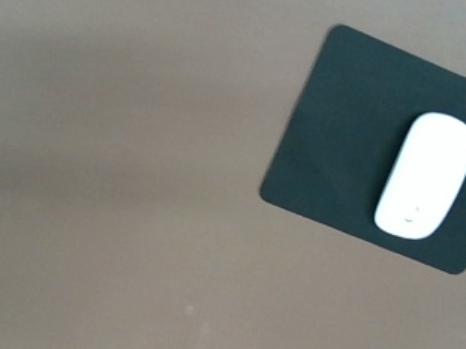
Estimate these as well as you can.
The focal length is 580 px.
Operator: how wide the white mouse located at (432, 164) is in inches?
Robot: 2.4
